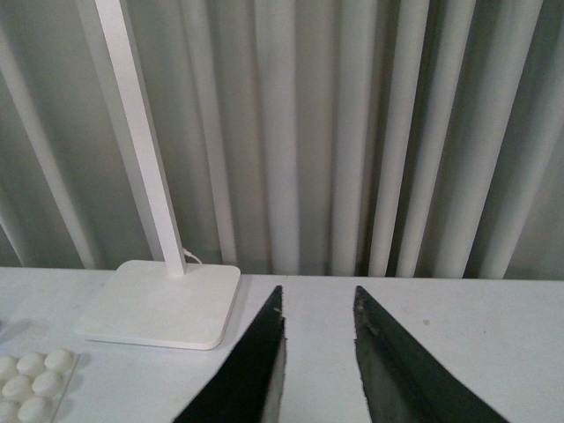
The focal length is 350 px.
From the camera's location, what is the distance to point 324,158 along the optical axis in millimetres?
525

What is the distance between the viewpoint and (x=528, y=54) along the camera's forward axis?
435 millimetres

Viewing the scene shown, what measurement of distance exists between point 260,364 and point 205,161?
1.645ft

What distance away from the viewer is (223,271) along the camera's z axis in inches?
22.26

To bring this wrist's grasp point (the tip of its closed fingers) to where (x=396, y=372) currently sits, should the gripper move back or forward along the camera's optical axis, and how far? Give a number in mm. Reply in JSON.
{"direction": "back", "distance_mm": 31}

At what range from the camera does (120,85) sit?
38.5 cm

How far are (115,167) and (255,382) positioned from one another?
574 millimetres

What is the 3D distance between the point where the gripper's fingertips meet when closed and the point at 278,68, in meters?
0.41

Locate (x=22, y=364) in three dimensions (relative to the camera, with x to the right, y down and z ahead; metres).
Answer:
(-0.303, 0.173, 0.405)

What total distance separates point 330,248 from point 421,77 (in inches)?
11.75

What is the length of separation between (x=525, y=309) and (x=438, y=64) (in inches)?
14.24

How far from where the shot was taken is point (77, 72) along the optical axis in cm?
49.2

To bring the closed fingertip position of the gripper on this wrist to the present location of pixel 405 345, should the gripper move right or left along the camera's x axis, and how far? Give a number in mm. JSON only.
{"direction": "right", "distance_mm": 18}

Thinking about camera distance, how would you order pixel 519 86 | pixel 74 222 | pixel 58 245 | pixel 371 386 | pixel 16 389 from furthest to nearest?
1. pixel 58 245
2. pixel 74 222
3. pixel 519 86
4. pixel 16 389
5. pixel 371 386

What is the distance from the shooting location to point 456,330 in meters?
0.47

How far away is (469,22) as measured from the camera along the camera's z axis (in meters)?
0.40

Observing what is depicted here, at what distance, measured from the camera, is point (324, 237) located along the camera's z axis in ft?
1.96

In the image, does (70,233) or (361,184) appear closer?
(361,184)

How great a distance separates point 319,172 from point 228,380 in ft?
1.60

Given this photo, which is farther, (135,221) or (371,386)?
(135,221)

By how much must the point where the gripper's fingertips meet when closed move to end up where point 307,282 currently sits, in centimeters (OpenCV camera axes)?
(3.2, 8.5, 46.4)

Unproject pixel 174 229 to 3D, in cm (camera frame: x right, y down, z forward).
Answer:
(-15.4, 2.0, 50.4)

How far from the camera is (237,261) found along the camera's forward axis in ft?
2.05

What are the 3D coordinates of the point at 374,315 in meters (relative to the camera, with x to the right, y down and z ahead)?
(0.022, 0.024, 0.084)

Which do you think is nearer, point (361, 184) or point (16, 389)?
point (16, 389)

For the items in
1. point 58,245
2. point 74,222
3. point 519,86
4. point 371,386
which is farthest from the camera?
point 58,245
